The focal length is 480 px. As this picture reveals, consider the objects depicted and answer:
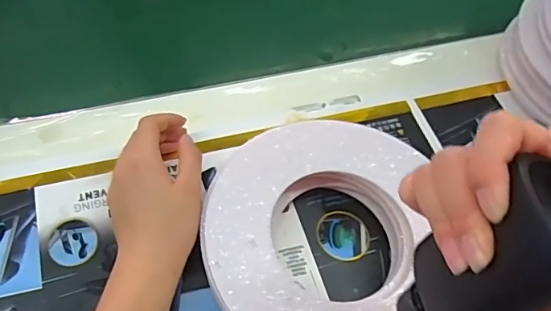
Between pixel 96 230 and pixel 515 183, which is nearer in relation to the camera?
pixel 515 183

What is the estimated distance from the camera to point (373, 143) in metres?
0.408

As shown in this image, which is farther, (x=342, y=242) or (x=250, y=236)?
(x=342, y=242)

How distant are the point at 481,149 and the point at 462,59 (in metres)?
0.363

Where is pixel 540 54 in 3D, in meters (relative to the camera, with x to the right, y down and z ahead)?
(0.227, -0.089, 0.467)

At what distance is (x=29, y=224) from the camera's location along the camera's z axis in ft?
1.232

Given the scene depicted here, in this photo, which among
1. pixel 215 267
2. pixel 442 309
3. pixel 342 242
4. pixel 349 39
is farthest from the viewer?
pixel 349 39

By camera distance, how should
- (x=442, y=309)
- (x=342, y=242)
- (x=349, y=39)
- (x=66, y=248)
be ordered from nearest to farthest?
(x=442, y=309)
(x=66, y=248)
(x=342, y=242)
(x=349, y=39)

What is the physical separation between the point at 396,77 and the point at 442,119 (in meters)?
0.068

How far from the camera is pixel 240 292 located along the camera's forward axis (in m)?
0.329

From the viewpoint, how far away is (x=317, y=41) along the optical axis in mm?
785

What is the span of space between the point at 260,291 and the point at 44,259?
0.178m

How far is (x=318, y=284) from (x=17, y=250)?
0.246 meters

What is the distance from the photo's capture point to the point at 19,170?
398 millimetres

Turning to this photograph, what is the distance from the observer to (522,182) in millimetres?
207

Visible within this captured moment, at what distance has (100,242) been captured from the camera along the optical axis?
37.9cm

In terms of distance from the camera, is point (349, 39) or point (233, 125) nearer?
point (233, 125)

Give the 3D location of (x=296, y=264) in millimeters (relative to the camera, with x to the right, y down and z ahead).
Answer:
(14, 88, 397)

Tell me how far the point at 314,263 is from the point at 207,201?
10.4 cm

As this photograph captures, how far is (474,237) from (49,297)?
298 millimetres

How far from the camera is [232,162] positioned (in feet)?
1.261

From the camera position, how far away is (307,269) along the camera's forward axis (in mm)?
396

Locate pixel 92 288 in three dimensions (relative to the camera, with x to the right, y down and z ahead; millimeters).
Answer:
(-144, 104, 357)
